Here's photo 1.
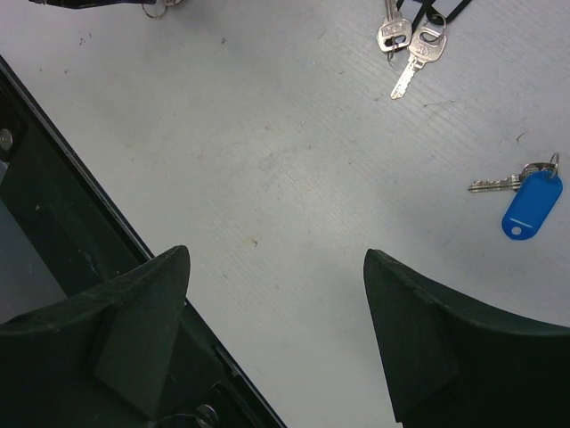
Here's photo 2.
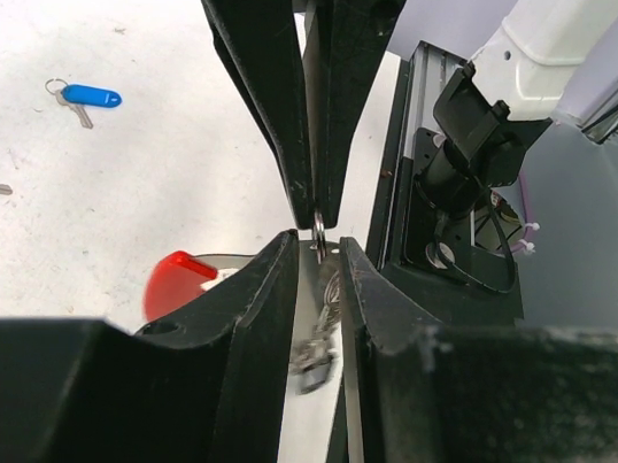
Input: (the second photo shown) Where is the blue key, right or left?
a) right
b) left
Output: b
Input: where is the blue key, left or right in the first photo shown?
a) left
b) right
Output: b
